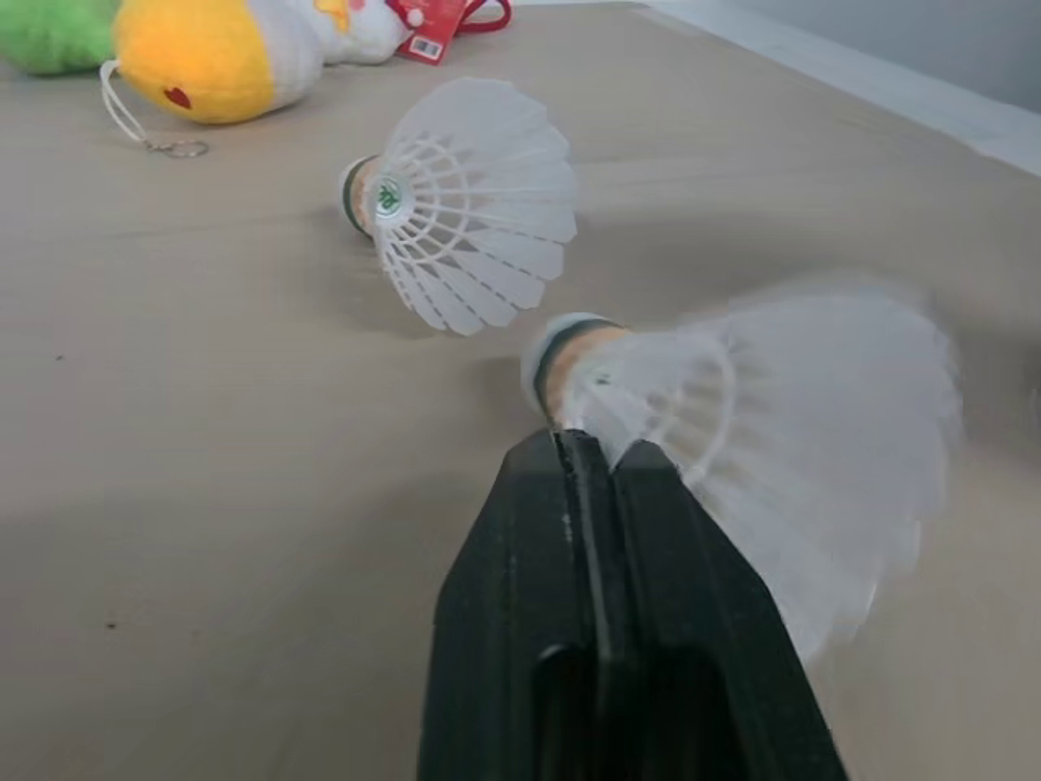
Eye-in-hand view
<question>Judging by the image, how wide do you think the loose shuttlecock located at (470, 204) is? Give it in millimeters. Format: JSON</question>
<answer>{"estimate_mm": 60}</answer>
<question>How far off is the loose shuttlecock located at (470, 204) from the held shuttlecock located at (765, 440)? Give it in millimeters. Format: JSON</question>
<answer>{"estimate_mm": 103}</answer>
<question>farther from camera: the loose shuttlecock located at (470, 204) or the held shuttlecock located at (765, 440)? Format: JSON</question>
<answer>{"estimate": "loose shuttlecock"}</answer>
